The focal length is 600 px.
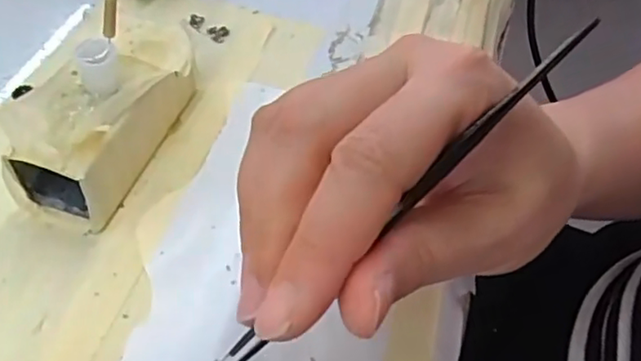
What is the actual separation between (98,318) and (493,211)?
0.430 ft

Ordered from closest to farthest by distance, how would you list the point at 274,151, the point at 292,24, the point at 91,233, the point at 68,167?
1. the point at 274,151
2. the point at 68,167
3. the point at 91,233
4. the point at 292,24

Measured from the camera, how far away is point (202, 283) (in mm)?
214

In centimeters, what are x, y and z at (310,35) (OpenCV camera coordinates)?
(-0.5, -7.3, 29.6)

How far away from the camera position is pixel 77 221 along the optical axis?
0.225 meters

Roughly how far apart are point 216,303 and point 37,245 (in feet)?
0.223

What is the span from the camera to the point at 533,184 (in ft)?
0.558

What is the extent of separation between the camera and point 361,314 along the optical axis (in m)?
0.134

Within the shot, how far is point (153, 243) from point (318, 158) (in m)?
0.099

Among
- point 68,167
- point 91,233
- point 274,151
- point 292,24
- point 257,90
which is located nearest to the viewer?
point 274,151

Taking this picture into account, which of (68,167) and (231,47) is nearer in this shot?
(68,167)

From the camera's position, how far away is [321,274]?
0.134 metres

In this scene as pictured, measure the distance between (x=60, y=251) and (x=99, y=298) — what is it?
2.6 centimetres

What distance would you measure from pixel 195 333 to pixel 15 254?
0.231 ft

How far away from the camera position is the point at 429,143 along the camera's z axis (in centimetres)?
14.1

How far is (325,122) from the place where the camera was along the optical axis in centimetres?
14.9

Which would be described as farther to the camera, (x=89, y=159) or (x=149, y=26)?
(x=149, y=26)

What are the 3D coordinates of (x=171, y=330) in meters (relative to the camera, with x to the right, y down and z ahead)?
(-0.048, 0.048, 0.204)

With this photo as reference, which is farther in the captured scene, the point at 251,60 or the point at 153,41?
the point at 251,60

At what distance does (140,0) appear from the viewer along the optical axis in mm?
300

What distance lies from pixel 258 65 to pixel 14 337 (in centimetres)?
14.7

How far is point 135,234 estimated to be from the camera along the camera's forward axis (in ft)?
0.735

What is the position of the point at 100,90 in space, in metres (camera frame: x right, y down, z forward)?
(-0.078, -0.033, 0.217)
